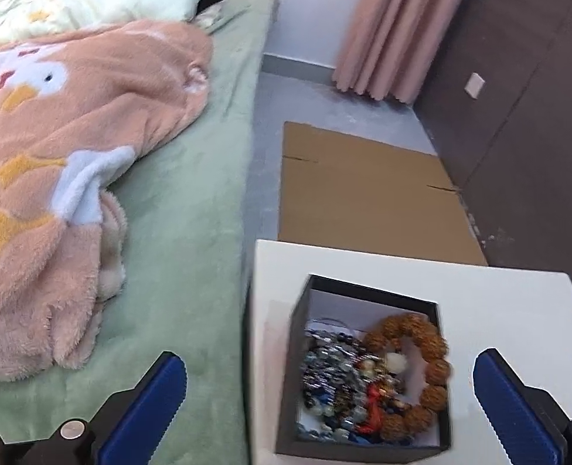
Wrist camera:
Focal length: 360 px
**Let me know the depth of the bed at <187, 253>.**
32.0 centimetres

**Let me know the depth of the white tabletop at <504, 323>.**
33.4 centimetres

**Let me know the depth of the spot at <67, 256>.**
23.5 centimetres

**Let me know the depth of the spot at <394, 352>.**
25.9 centimetres

